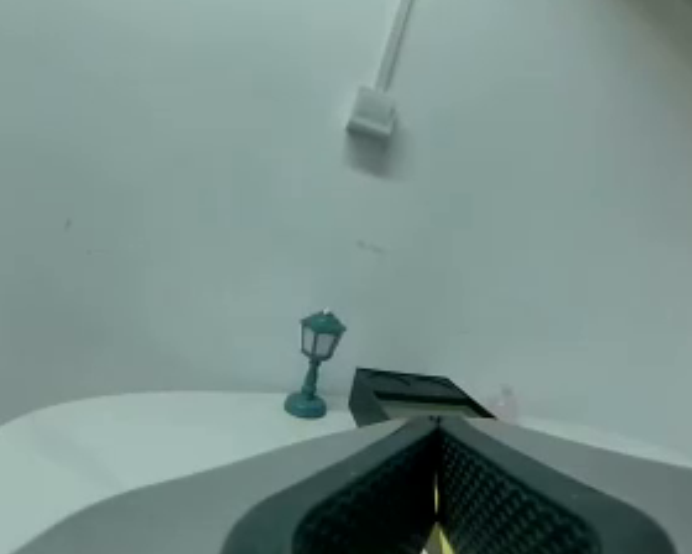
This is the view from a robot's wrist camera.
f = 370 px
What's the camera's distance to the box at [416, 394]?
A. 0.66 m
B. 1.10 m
A
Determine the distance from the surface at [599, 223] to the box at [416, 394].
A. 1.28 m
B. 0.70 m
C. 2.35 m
B
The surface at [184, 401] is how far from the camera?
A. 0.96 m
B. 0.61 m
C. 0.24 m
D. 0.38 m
B
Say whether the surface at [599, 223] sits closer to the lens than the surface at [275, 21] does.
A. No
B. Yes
A
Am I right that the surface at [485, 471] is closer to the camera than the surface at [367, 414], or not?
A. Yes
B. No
A
